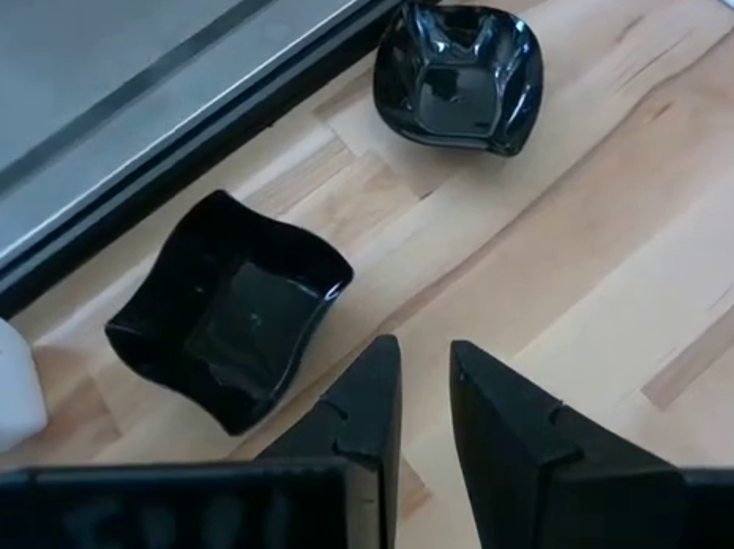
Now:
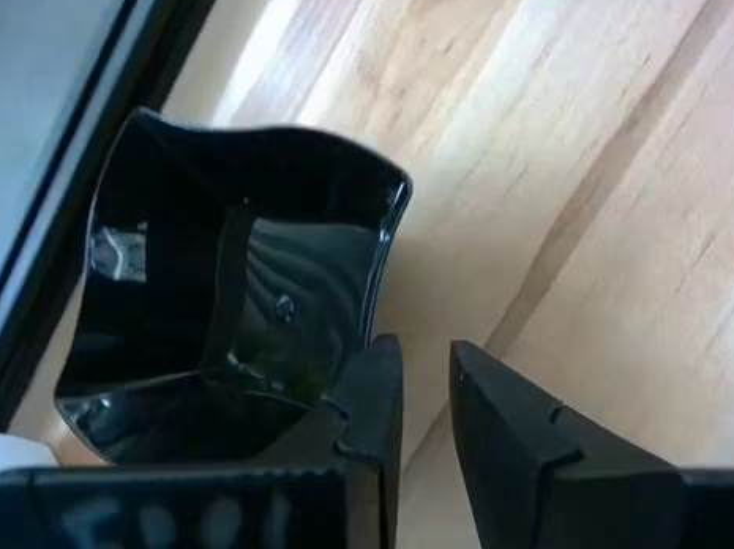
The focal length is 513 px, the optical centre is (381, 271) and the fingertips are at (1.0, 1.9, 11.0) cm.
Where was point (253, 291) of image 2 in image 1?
[233, 305]
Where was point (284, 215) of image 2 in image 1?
[273, 269]
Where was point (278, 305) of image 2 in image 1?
[250, 319]
